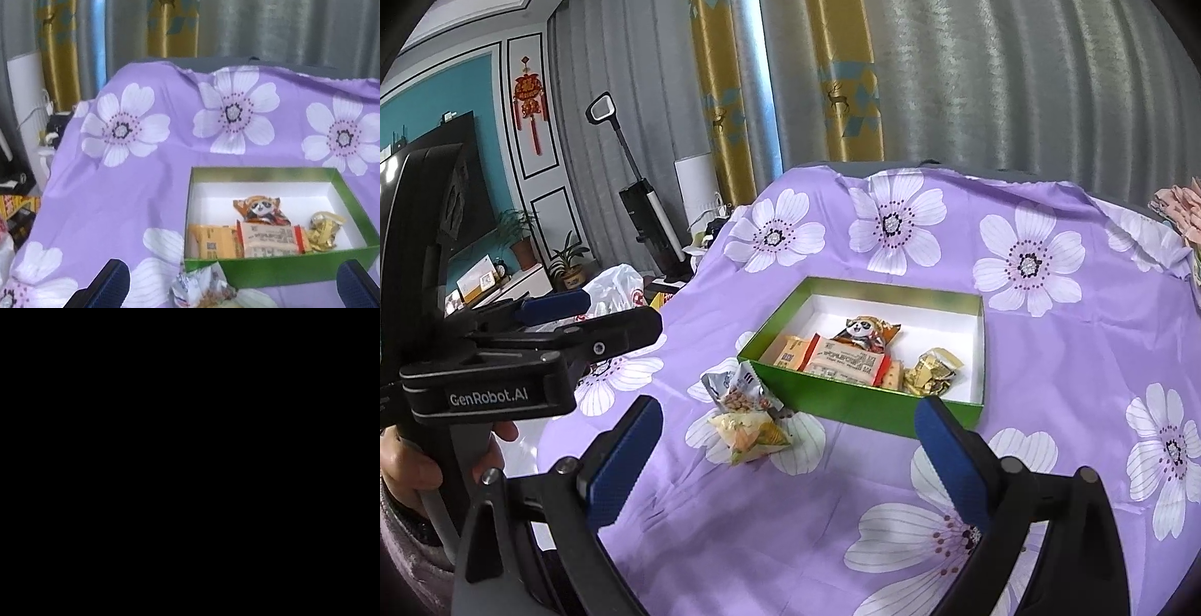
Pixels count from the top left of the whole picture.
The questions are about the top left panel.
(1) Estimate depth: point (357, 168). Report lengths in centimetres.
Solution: 54.4 centimetres
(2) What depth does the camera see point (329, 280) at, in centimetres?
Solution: 30.0 centimetres
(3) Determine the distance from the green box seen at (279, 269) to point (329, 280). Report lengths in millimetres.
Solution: 92 millimetres
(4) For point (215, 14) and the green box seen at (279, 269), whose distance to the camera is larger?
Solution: Point (215, 14)
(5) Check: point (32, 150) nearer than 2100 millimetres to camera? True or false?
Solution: True
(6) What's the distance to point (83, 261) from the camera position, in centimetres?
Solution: 35.3 centimetres
